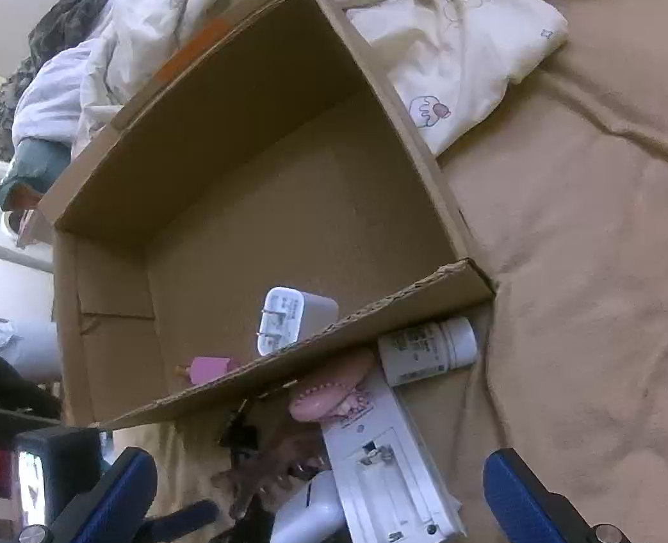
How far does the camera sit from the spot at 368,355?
Roughly 7.9 in.

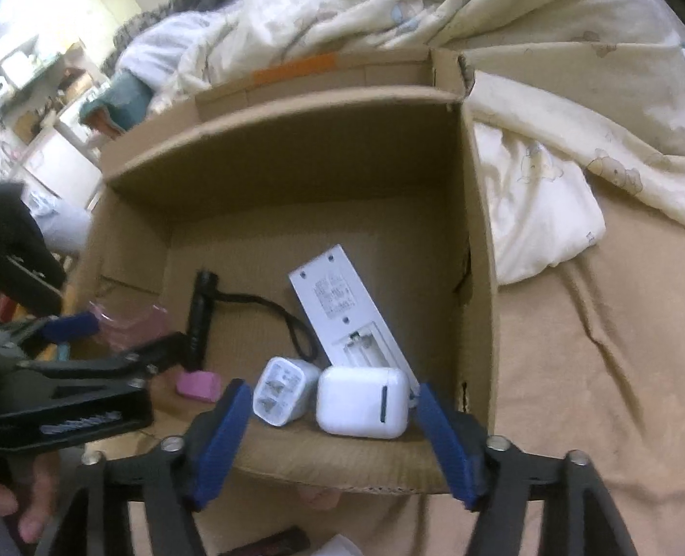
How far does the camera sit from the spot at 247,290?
Roughly 9.6 in.

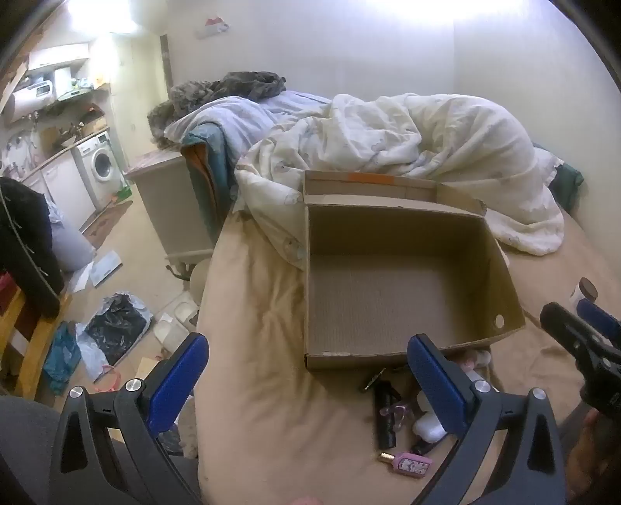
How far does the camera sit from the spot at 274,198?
Roughly 15.5 in.

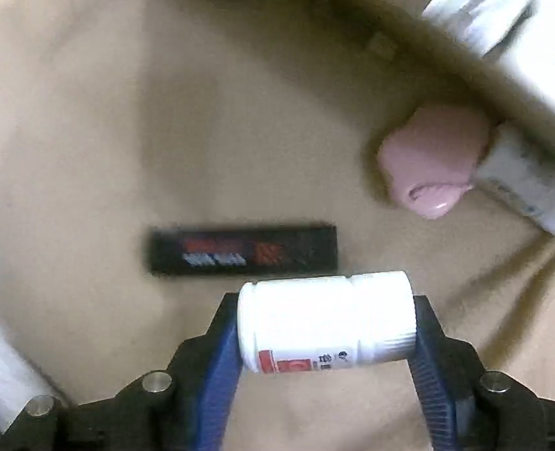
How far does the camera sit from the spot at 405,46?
Roughly 6.0 in.

